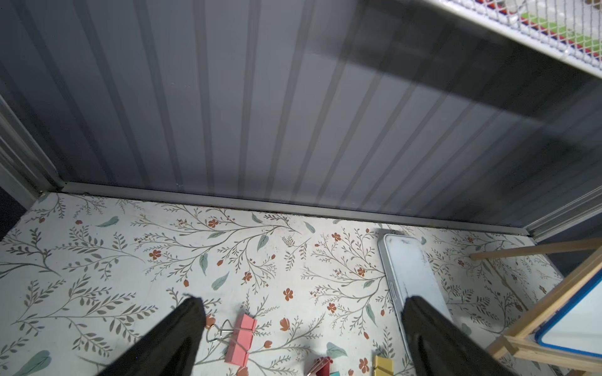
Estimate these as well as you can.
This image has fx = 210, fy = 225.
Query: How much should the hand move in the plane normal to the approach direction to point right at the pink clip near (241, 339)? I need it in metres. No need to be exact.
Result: 0.08 m left, then 0.20 m down
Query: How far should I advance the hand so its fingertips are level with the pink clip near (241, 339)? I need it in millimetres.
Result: 100 mm
